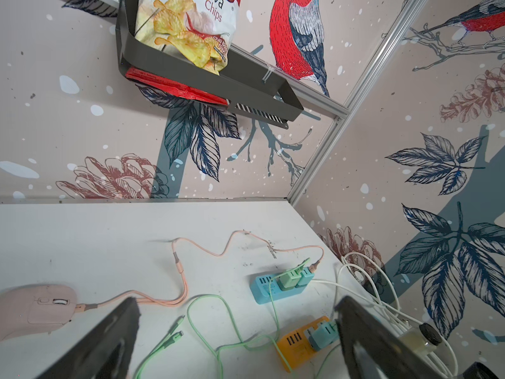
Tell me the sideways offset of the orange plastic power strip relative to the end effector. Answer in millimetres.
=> 113 to the right
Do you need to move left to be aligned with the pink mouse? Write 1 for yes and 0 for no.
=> 1
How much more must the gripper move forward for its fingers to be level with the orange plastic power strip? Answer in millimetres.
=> 180
